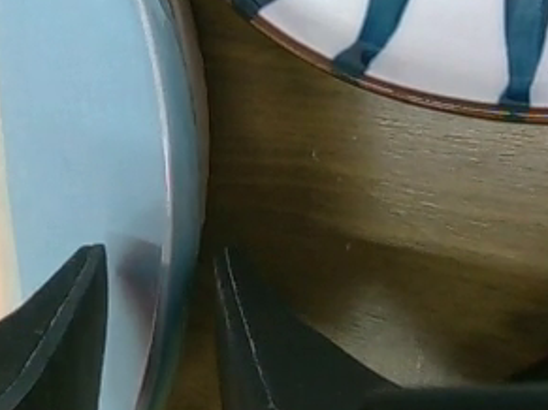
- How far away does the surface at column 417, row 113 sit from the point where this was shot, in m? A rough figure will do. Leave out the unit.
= 0.15
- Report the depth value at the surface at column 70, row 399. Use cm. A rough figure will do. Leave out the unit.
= 10
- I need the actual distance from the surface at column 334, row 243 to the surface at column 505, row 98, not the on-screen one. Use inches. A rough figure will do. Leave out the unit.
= 2
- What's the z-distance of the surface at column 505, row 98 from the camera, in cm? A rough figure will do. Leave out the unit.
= 12
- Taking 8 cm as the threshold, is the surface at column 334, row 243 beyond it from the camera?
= yes
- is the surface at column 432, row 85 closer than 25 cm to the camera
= yes
